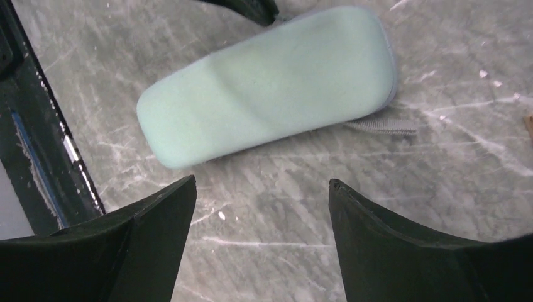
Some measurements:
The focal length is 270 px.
> For a two-finger grasp, how wide is the mint-green case at [304, 78]?
2.6 in
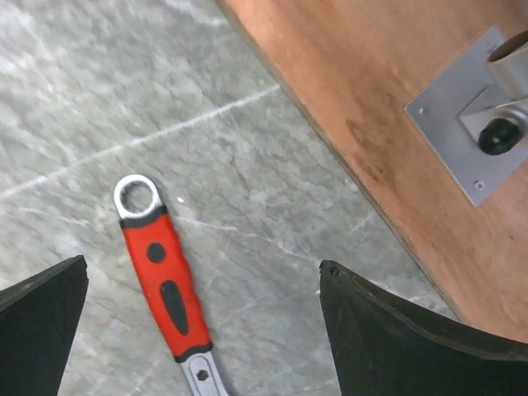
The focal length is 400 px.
> For a two-finger grasp, how wide is the red handle at [161, 266]?
1.4 in
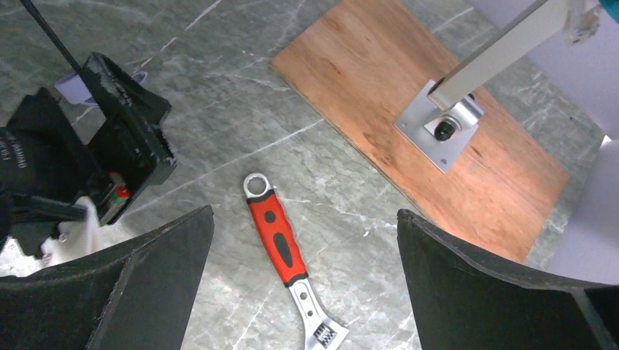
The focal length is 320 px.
> For a two-finger grasp, how wide is the handle at [271, 222]?
1.4 in
